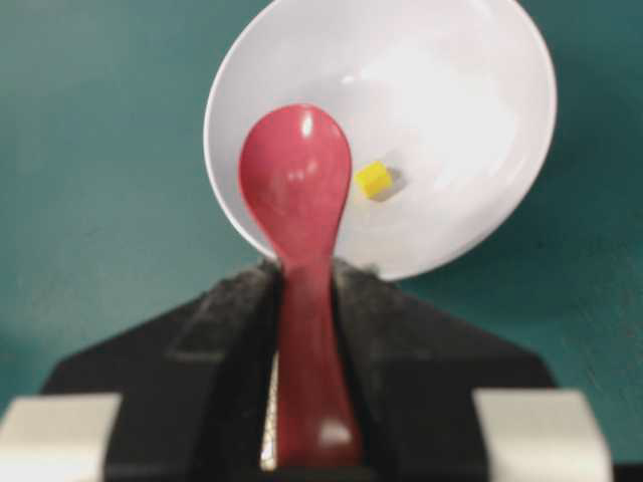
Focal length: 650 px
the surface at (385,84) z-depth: 335 millimetres
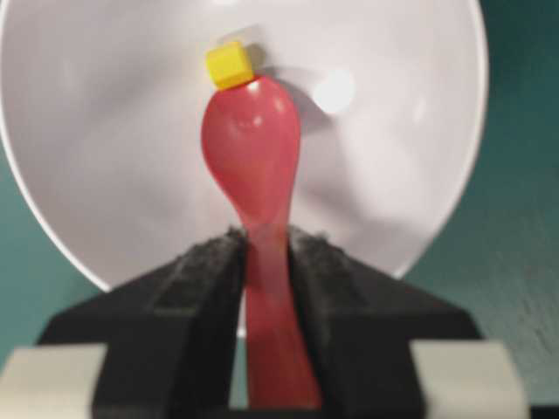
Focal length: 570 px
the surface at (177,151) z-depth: 219 millimetres
